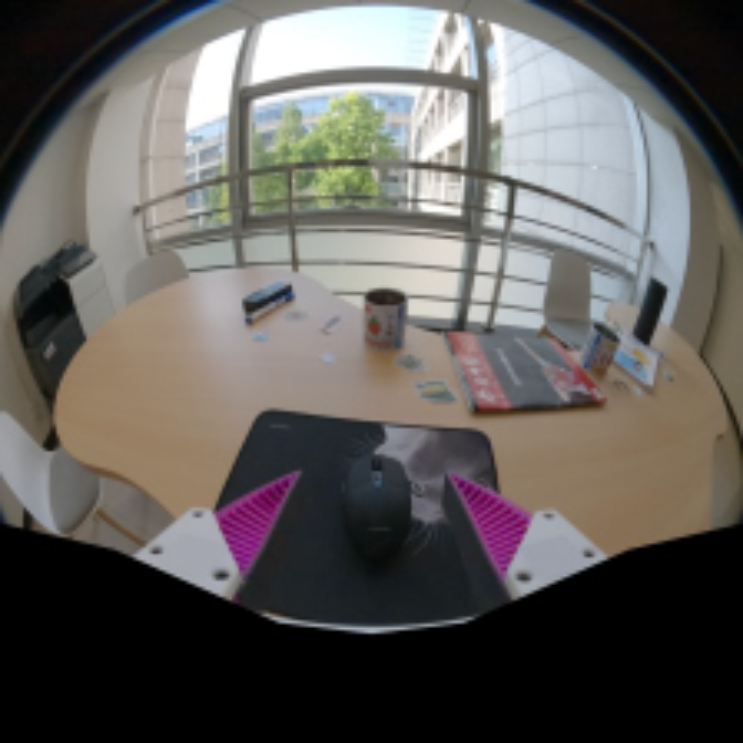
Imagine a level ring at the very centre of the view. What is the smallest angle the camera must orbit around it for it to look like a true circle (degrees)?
52

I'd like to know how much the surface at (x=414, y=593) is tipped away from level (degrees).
0

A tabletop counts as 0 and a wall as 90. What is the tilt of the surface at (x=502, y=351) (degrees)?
1

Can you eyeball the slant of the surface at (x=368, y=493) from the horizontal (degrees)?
14

